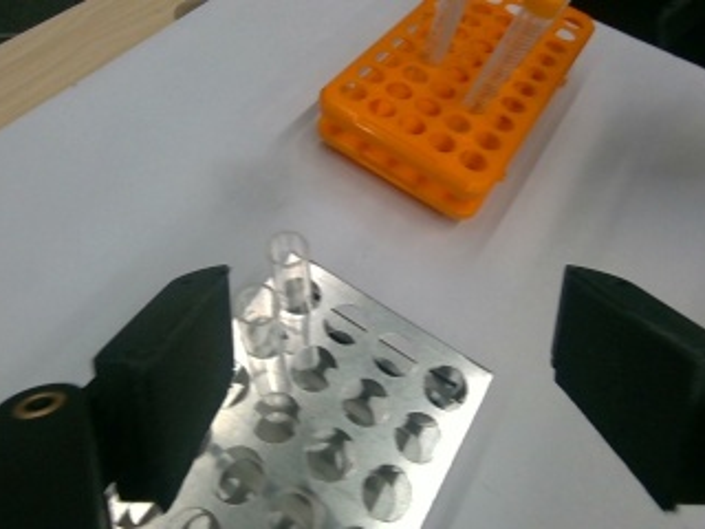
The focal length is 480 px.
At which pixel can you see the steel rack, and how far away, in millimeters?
[358, 439], 174 millimeters

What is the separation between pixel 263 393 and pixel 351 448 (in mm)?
38

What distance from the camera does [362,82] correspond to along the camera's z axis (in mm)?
312

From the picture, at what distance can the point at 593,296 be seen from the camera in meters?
0.085

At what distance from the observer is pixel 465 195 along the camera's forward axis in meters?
0.289

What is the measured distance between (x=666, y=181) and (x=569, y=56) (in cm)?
12.8

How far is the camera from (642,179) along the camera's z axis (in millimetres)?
380

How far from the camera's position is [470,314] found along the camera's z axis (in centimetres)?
29.4

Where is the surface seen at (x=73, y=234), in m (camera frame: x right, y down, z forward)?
(-0.165, -0.018, 0.279)

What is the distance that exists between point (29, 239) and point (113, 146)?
8.2 cm

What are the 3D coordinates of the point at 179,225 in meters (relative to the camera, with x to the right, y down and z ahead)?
(-0.107, -0.024, 0.293)

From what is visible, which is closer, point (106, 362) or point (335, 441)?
point (106, 362)

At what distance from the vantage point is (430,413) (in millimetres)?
184

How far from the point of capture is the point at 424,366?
19.3 centimetres

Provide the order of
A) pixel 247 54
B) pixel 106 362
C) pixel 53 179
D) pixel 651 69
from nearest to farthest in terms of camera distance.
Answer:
pixel 106 362 → pixel 53 179 → pixel 247 54 → pixel 651 69

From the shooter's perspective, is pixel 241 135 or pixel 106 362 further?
pixel 241 135

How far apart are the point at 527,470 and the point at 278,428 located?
15.2 cm

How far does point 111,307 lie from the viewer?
0.261m
